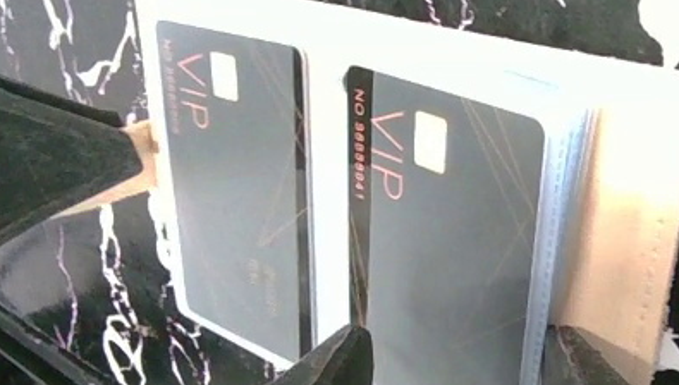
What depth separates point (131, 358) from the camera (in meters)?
0.303

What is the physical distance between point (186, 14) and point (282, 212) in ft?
0.180

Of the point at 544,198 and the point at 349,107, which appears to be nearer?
the point at 544,198

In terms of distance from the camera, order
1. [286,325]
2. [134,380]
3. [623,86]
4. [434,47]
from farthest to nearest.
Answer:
1. [134,380]
2. [286,325]
3. [434,47]
4. [623,86]

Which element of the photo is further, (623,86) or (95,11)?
(95,11)

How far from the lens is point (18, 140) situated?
0.660ft

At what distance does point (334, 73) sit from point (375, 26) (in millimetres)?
13

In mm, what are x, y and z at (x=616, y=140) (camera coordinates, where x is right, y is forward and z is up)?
(49, 128, 10)

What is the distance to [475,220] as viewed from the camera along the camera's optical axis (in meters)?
0.147

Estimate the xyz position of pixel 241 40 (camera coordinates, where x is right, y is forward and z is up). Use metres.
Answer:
(-0.022, 0.188, 0.036)

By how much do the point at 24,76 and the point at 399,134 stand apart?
0.184 metres

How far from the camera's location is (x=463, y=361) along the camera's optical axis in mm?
159

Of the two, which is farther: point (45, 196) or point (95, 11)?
point (95, 11)

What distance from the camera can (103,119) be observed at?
0.730ft

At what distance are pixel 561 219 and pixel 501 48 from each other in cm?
3.6

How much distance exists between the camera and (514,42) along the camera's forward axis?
0.471ft

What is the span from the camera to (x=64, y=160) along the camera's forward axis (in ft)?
0.683

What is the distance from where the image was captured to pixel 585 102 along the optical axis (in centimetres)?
12.7

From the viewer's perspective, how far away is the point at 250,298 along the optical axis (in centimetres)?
21.4

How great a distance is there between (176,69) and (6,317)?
229 millimetres

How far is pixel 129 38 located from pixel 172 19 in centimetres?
3.8

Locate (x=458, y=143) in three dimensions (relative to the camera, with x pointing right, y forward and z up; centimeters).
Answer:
(2.4, 14.6, 1.0)

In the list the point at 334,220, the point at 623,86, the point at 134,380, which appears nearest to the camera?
the point at 623,86
